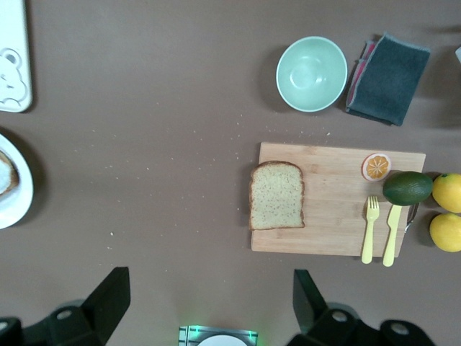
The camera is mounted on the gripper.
What up/down adjustment of the end effector, in its own frame, centers it on the blue bowl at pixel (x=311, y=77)? Up: 7.6 inches
How much lateral travel brings the tool tip in line with the slice at pixel (x=276, y=184)? Right: 3.9 inches
left/right distance from the fingertips to the blue bowl Right: 6.2 inches
